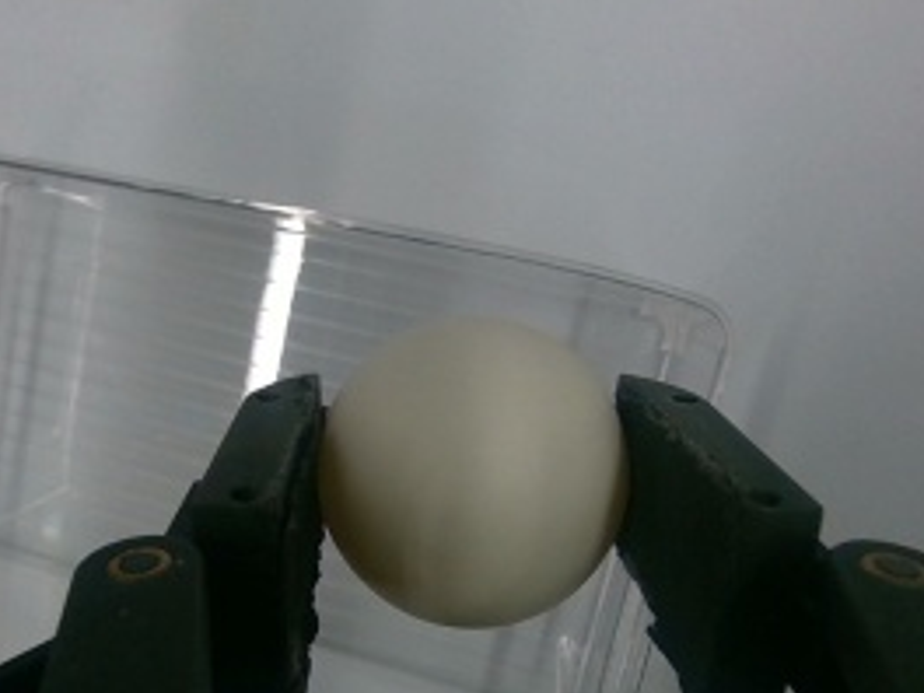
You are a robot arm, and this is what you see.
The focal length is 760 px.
how wide would u say the white ball near column 470, row 456 is
[meters]
0.034 metres

How far into the scene is the white ball near column 470, row 456, counting from the camera, in meters?
0.079 metres

